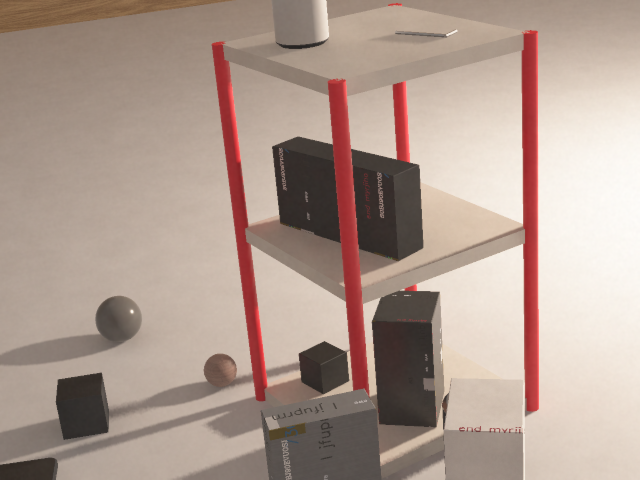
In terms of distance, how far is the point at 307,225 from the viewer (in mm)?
1143

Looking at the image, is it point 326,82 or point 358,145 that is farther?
point 358,145

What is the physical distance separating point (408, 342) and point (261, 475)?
20.7 centimetres

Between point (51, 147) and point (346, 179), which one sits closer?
point (346, 179)

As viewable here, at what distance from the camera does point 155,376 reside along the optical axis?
1333mm

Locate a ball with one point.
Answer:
(118, 318)

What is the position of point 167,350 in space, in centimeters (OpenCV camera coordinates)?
(-19.7, 14.3, 139.2)

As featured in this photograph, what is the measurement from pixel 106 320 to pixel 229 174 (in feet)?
1.137

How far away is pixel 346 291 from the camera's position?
3.290ft

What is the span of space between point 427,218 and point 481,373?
0.691 ft

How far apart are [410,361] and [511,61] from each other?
62.23 inches

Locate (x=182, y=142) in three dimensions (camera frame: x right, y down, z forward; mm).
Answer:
(-280, -199, 2196)

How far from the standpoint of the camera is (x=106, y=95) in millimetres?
2585

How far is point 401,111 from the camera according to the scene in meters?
1.244

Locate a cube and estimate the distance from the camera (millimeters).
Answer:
(82,406), 1206 millimeters

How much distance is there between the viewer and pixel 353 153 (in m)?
1.096

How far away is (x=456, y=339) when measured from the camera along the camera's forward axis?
1.355 meters

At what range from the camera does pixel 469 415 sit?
0.911 m

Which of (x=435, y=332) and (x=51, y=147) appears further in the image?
(x=51, y=147)
